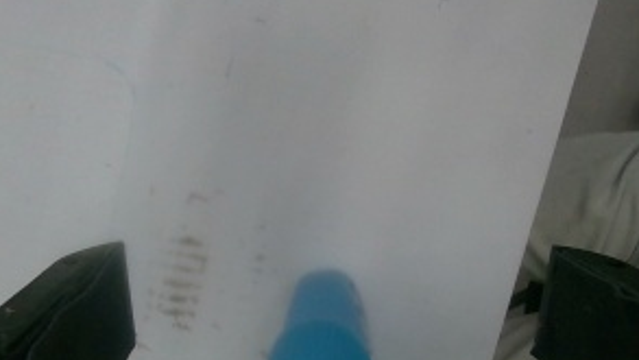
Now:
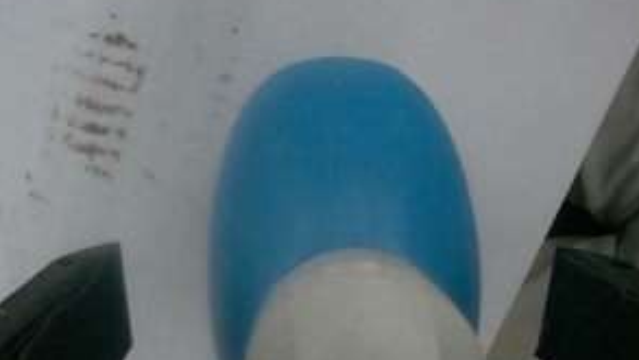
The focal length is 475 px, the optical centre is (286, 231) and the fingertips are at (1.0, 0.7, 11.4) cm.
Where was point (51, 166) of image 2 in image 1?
[150, 326]
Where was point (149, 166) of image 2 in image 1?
[214, 320]
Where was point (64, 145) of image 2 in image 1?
[158, 311]
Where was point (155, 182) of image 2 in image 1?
[220, 329]
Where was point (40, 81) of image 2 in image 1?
[140, 272]
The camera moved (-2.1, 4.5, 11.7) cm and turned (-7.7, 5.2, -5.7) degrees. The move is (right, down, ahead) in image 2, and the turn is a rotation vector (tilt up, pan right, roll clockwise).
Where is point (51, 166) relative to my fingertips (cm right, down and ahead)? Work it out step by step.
In image 1: (150, 326)
Lens distortion: small
Without the rotation = (150, 326) rotated by (7.7, -5.2, 5.7) degrees = (99, 247)
Disparity in y = 247 - 166 = 81 px
Pixels from centre = 247 - 231 = 16 px
Depth = (focal length * move down - pixels from centre * move ahead) / disparity = (475 * 4.5 - 16 * 11.7) / 81 = (2137.5 - 187.2) / 81 = 1950.3 / 81 = 24.1 cm
Right of the camera = (x - centre x) * depth / focal length = (51 - 286) * 24.1 / 475 = -11.9 cm
Down from the camera = (y - centre y) * depth / focal length = (166 - 231) * 24.1 / 475 = -3.3 cm
From the fingertips = (right, down, depth) - fingertips = (-11.9, -3.3, 24.1) - (1.0, 0.7, 11.4) = (-12.9, -4.0, 12.7) cm
Would closing now pinch that exact spot? no
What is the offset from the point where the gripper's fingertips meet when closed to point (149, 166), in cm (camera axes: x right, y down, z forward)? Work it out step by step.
In image 1: (214, 320)
Lens distortion: small
Without the rotation = (214, 320) rotated by (7.7, -5.2, 5.7) degrees = (165, 247)
Disparity in y = 247 - 166 = 81 px
Pixels from centre = 247 - 231 = 16 px
Depth = (focal length * move down - pixels from centre * move ahead) / disparity = (475 * 4.5 - 16 * 11.7) / 81 = (2137.5 - 187.2) / 81 = 1950.3 / 81 = 24.1 cm
Right of the camera = (x - centre x) * depth / focal length = (149 - 286) * 24.1 / 475 = -7.0 cm
Down from the camera = (y - centre y) * depth / focal length = (166 - 231) * 24.1 / 475 = -3.3 cm
From the fingertips = (right, down, depth) - fingertips = (-7.0, -3.3, 24.1) - (1.0, 0.7, 11.4) = (-8.0, -4.0, 12.7) cm
Would closing now pinch that exact spot? no
